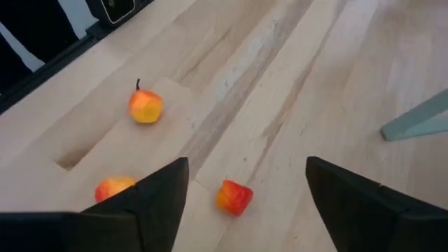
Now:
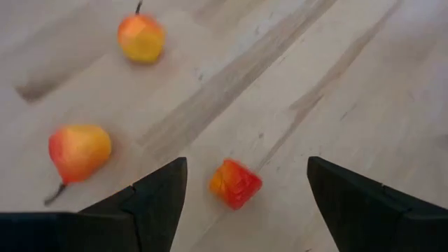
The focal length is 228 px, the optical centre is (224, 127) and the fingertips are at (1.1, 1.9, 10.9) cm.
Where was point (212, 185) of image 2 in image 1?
[218, 201]
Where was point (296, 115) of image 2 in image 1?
[267, 140]
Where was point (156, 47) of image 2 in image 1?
[157, 111]
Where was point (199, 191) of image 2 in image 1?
[209, 209]
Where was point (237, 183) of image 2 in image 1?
[236, 195]
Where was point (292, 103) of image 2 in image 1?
[262, 132]
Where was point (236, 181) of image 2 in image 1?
[235, 194]
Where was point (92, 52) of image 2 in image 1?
[108, 123]
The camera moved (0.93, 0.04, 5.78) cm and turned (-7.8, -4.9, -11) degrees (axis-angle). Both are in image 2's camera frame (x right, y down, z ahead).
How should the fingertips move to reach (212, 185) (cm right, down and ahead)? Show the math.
Same point in image 1: (218, 201)
Lens distortion: small
With the camera's turn undone = (218, 201) rotated by (7.8, 4.9, 11) degrees = (227, 167)
Disparity in y = 167 - 185 = -18 px
Pixels from centre = 167 - 127 = 40 px
Depth = (focal length · move down - pixels from centre · move ahead) / disparity = (228 · 0.04 - 40 · 5.78) / (-18) = (9.12 - 231.2) / (-18) = -222.08 / (-18) = 12.3 cm
Right of the camera = (x - centre x) · depth / focal length = (212 - 224) · 12.3 / 228 = -0.6 cm
Down from the camera = (y - centre y) · depth / focal length = (185 - 127) · 12.3 / 228 = 3.1 cm
From the fingertips = (right, down, depth) - fingertips = (-0.6, 3.1, 12.3) - (1.1, 1.9, 10.9) = (-1.7, 1.2, 1.4) cm
Is that point where the fingertips would close? maybe
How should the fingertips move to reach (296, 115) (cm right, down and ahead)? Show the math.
Same point in image 1: (267, 140)
Lens distortion: small
With the camera's turn undone = (267, 140) rotated by (7.8, 4.9, 11) degrees = (287, 119)
Disparity in x = 287 - 296 = -9 px, too small to triangulate
Depth by eye ≈ 16.9 cm
Right of the camera = (x - centre x) · depth / focal length = (296 - 224) · 16.9 / 228 = 5.3 cm
Down from the camera = (y - centre y) · depth / focal length = (115 - 127) · 16.9 / 228 = -0.9 cm
From the fingertips = (right, down, depth) - fingertips = (5.3, -0.9, 16.9) - (1.1, 1.9, 10.9) = (4.2, -2.8, 6.0) cm
Is that point where the fingertips would close? no
